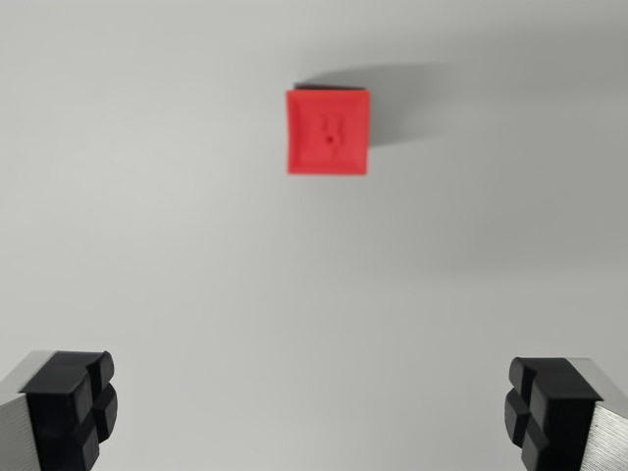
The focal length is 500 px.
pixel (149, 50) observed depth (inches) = 16.3
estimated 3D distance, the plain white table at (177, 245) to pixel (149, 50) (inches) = 6.7
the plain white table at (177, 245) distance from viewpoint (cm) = 46.0
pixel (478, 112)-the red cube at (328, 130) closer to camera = red cube at (328, 130)
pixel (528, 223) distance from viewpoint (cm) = 45.1
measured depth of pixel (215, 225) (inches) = 17.9
